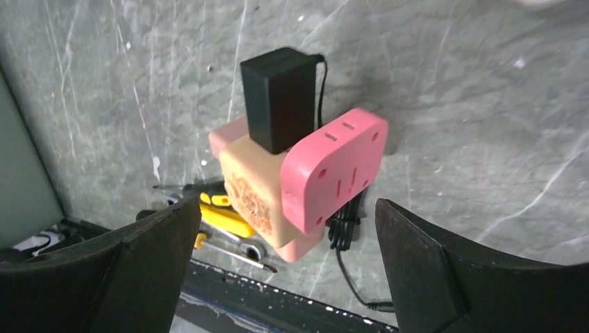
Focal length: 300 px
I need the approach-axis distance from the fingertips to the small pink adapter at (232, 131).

about 87 mm

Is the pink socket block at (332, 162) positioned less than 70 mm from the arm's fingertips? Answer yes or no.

yes

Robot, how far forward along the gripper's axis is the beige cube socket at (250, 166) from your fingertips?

about 27 mm

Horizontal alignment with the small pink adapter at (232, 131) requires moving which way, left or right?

left

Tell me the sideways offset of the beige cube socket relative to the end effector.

22 mm left

